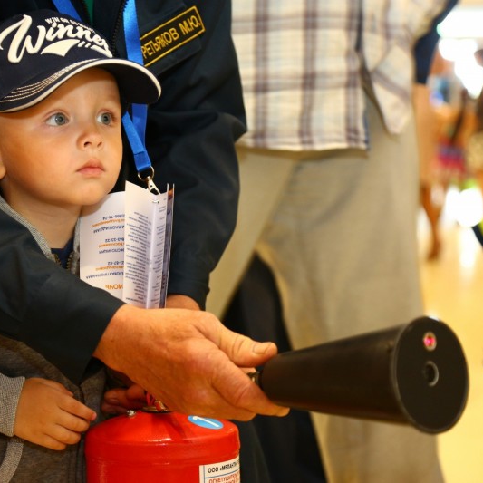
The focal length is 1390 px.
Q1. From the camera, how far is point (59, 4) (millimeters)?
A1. 1549 mm.

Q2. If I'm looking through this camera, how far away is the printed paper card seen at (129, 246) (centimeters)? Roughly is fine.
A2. 149 cm.

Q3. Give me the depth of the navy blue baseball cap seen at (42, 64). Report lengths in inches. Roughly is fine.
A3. 57 in.

